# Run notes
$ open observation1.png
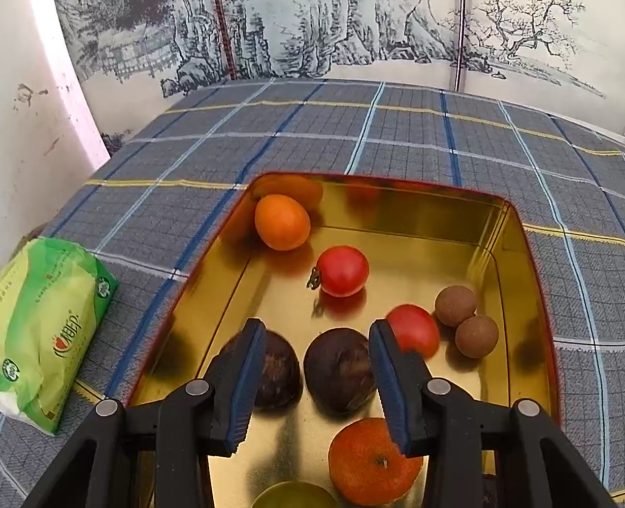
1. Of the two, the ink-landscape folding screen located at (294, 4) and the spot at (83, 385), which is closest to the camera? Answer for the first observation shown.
The spot at (83, 385)
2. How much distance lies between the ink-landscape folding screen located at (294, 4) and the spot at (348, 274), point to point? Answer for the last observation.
58.7 centimeters
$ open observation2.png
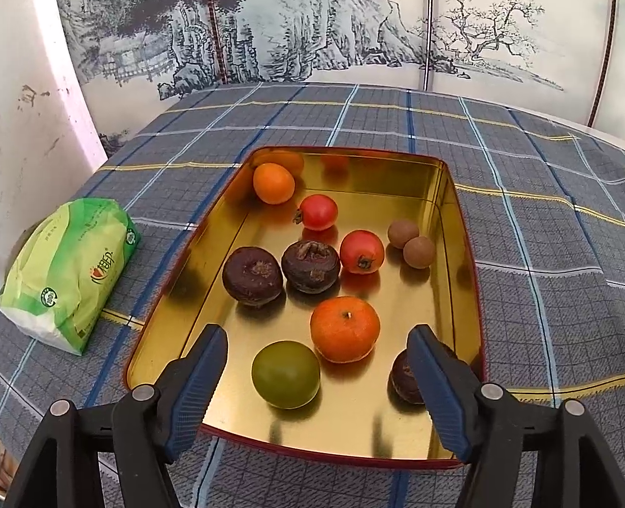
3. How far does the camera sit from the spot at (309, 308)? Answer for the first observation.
19.0 centimeters
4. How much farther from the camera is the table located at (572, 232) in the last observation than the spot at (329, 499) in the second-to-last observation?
14.4 centimeters
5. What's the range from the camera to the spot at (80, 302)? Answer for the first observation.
16.8 centimeters
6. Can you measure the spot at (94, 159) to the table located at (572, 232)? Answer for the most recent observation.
124.5 centimeters
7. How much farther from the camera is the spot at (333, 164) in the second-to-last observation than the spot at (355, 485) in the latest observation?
16.8 centimeters
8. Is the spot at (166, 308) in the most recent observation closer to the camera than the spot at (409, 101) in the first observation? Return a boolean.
True
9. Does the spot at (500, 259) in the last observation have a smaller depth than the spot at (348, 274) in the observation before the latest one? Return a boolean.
False
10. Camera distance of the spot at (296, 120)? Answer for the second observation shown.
43.6 centimeters
